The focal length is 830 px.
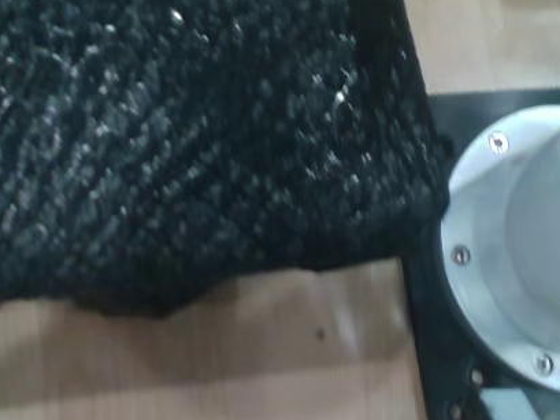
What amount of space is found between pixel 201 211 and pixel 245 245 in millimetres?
17

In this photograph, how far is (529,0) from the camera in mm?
404

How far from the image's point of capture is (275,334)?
1.122 ft

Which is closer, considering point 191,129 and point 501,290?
point 191,129

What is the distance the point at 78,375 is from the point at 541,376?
18.2cm

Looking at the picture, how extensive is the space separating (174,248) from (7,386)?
0.115 m

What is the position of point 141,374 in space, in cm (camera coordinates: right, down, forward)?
(-5.4, 6.4, 32.6)

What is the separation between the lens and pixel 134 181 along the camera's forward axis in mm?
243

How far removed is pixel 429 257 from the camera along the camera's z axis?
14.07 inches

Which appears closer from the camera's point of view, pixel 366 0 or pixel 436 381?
pixel 366 0

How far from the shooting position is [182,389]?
1.078ft

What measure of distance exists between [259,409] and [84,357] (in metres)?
0.072

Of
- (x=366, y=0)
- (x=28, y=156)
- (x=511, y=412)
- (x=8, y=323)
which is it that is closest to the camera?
(x=511, y=412)

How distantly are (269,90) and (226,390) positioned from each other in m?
0.132

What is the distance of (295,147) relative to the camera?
0.257m

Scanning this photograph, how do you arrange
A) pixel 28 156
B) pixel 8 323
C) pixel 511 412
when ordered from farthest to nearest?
pixel 8 323 → pixel 28 156 → pixel 511 412

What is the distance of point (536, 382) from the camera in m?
0.342

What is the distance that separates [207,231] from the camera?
0.246m

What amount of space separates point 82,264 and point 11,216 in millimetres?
24

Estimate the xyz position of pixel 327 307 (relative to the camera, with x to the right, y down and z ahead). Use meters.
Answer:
(0.020, 0.040, 0.349)

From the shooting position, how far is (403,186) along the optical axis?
26.4 cm

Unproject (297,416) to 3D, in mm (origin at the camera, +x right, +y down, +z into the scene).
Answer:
(7, 83, 338)

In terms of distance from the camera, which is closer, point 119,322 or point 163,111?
point 163,111
